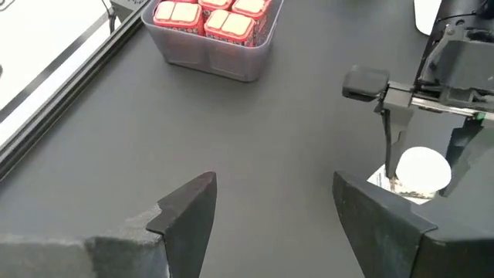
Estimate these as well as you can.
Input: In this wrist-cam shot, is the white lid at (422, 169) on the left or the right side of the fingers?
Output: right
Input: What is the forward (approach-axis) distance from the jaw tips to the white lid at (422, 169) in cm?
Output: 12.3
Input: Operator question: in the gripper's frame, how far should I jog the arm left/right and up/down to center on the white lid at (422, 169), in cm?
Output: 15.9 to the right, 5.3 down
